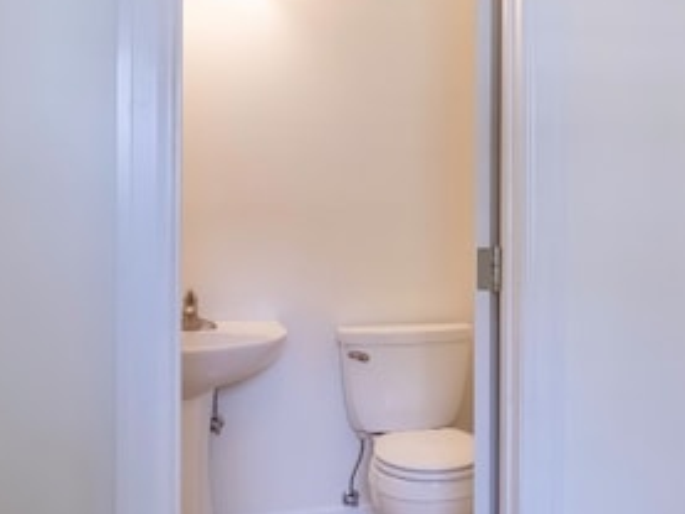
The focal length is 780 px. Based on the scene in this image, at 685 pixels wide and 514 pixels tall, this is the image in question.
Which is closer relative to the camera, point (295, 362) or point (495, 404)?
point (495, 404)

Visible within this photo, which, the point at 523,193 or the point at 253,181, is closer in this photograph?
the point at 523,193

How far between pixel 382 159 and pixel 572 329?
1.49 meters

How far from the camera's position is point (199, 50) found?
2.74 meters

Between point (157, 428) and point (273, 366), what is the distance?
1415 mm

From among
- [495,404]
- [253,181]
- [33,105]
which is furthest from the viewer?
[253,181]

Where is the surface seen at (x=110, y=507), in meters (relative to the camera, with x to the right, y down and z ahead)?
(-0.37, 0.41, 1.42)

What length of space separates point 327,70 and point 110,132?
151cm

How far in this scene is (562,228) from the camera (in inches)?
57.3

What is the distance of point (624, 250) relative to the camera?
1478 millimetres

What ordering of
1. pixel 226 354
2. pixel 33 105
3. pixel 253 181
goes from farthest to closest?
pixel 253 181
pixel 226 354
pixel 33 105

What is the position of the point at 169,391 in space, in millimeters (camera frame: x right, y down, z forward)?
(-279, 225, 1423)

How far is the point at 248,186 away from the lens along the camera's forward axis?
2787 mm

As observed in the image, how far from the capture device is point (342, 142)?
2.82 m

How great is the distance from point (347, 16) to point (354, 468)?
1.61 meters

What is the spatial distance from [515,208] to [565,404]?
392 millimetres

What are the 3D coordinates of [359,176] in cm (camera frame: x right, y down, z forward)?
(7, -29, 284)

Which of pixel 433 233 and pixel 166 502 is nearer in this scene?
pixel 166 502

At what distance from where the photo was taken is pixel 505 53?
150 centimetres

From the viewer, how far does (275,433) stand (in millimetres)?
2839

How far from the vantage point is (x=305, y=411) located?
2852 millimetres

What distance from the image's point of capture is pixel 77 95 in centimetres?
138

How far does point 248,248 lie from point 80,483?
1.44m
